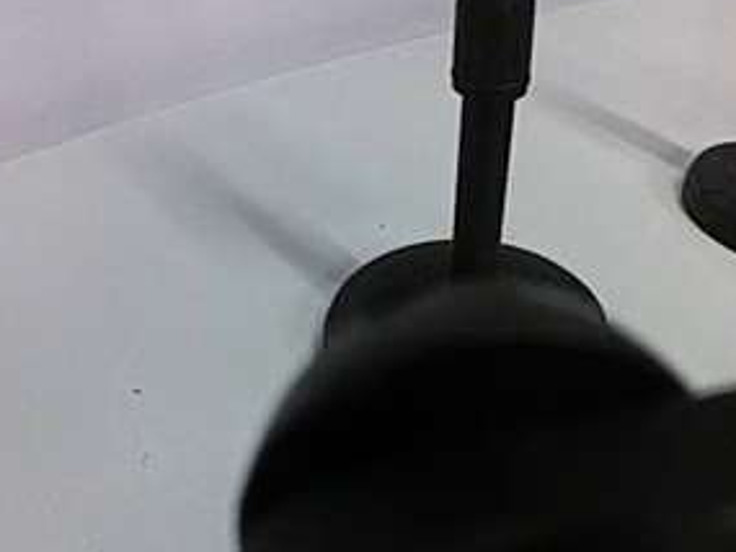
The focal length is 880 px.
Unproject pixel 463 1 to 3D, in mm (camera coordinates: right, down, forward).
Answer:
(27, -83, 255)

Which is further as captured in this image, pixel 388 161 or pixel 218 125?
pixel 218 125

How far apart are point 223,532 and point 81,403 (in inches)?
3.30

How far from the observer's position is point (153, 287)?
1.215 feet

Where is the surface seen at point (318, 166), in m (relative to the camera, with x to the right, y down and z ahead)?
(-0.025, -0.056, 0.450)

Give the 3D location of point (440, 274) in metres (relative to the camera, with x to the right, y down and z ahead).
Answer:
(0.028, 0.000, 0.341)

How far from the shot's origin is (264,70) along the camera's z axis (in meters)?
0.583

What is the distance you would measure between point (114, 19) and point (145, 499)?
329mm

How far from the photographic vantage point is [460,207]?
299 mm

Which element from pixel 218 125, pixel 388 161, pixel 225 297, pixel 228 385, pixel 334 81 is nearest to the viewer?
pixel 228 385

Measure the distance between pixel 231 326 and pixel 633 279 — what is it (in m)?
0.173

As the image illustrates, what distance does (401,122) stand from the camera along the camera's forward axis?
0.493 m

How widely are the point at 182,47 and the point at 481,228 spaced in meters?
0.314

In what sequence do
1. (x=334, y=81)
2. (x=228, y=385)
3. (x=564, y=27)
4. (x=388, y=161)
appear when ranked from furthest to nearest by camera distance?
1. (x=564, y=27)
2. (x=334, y=81)
3. (x=388, y=161)
4. (x=228, y=385)

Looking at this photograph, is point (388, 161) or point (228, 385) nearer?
point (228, 385)

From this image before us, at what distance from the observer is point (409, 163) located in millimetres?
453

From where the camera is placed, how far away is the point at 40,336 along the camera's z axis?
1.129 feet

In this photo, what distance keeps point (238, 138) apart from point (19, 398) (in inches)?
8.31

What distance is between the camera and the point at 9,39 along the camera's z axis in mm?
466

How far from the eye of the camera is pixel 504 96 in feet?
0.875

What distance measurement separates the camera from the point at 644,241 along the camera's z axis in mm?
397

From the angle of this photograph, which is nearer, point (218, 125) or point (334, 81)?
point (218, 125)
